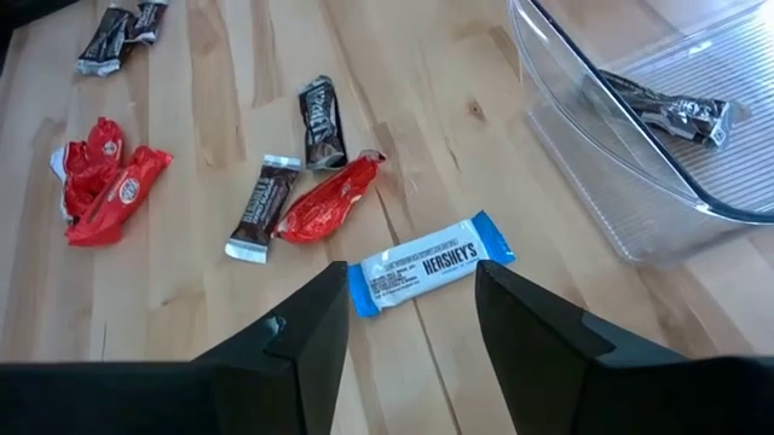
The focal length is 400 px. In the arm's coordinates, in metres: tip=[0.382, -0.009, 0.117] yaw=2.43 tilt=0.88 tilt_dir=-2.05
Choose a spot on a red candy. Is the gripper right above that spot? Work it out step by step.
Red candy: pixel (318, 212)
Spot straight below the gripper: (466, 351)
Error right in the picture: about -0.082 m
Error up in the picture: about 0.084 m
Picture right, in the arm's axes = (cos(yaw), sin(yaw)) = (cos(2.43), sin(2.43)) = (-0.757, 0.653)
Picture up, in the arm's axes = (-sin(yaw), cos(yaw)) = (-0.653, -0.757)
Move = error right * picture right + error up * picture up = -0.082 * (-0.757, 0.653) + 0.084 * (-0.653, -0.757) = (0.007, -0.117) m
New position = tip + move = (0.382, -0.009) + (0.007, -0.117) = (0.389, -0.126) m
Length of the move = sqrt(0.007^2 + (-0.117)^2) = 0.117 m
Lined up (within 0.02 m)? 0.117 >= 0.02, so no
